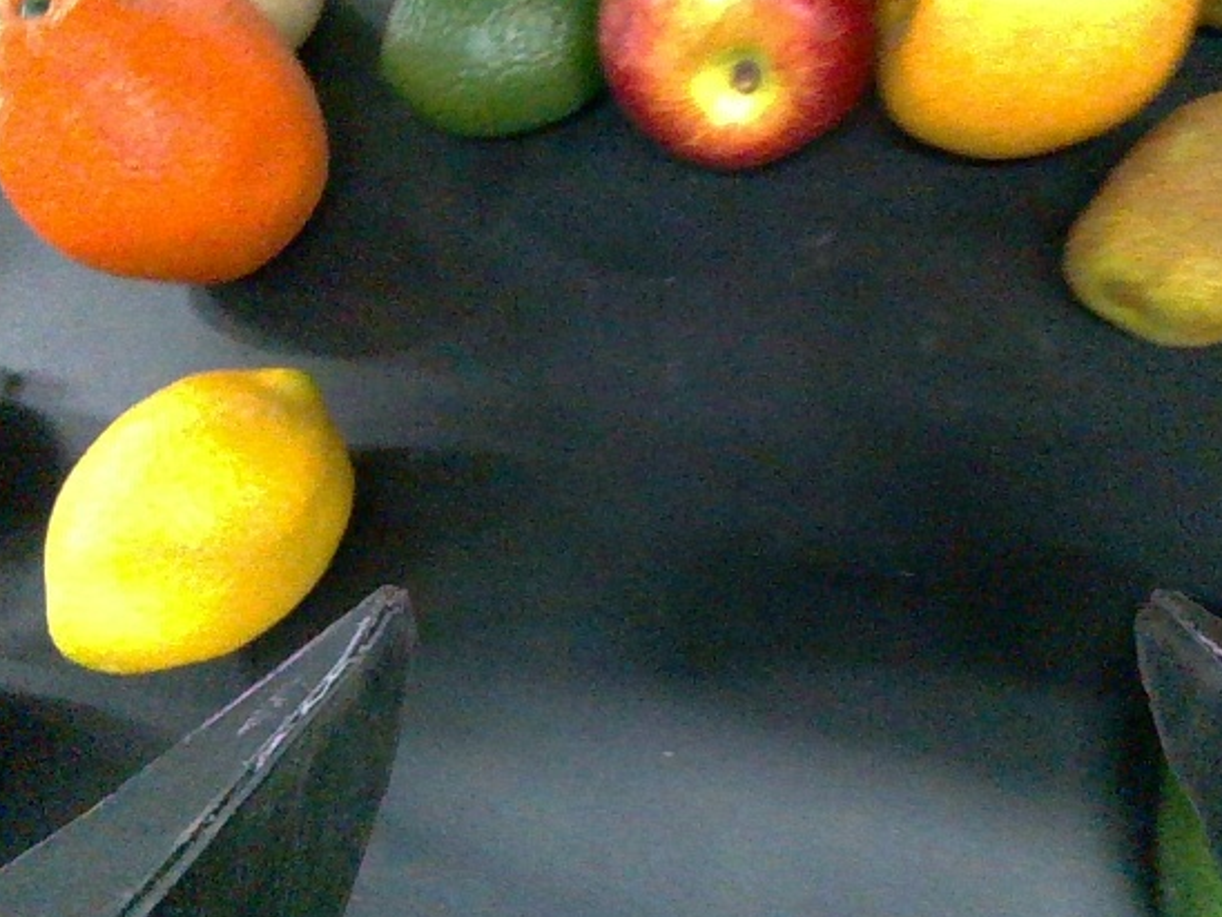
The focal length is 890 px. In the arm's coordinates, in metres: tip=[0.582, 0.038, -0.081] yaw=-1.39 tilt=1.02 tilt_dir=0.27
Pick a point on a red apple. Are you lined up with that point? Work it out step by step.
Red apple: pixel (741, 14)
Where the gripper would land if lowered straight down: (796, 766)
Gap right in the image ≈ -0.006 m
Gap up in the image ≈ 0.174 m
Image right, in the arm's axes = (cos(yaw), sin(yaw)) = (cos(-1.39), sin(-1.39)) = (0.180, -0.984)
Image up, in the arm's axes = (-sin(yaw), cos(yaw)) = (0.984, 0.180)
Move = gap right × image right + gap up × image up = -0.006 × (0.180, -0.984) + 0.174 × (0.984, 0.180) = (0.170, 0.037) m
New position = tip + move = (0.582, 0.038) + (0.170, 0.037) = (0.752, 0.075) m
Length of the move = √(0.170² + 0.037²) = 0.174 m
Lined up (within 0.02 m)? 0.174 ≥ 0.02, so no
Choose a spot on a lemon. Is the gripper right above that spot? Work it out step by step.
Lemon: pixel (197, 520)
Where the gripper would land if lowered straight down: (796, 766)
Gap right in the image ≈ -0.139 m
Gap up in the image ≈ 0.049 m
Image right, in the arm's axes = (cos(yaw), sin(yaw)) = (cos(-1.39), sin(-1.39)) = (0.180, -0.984)
Image up, in the arm's axes = (-sin(yaw), cos(yaw)) = (0.984, 0.180)
Move = gap right × image right + gap up × image up = -0.139 × (0.180, -0.984) + 0.049 × (0.984, 0.180) = (0.023, 0.146) m
New position = tip + move = (0.582, 0.038) + (0.023, 0.146) = (0.605, 0.184) m
Length of the move = √(0.023² + 0.146²) = 0.148 m
Lined up (within 0.02 m)? 0.148 ≥ 0.02, so no
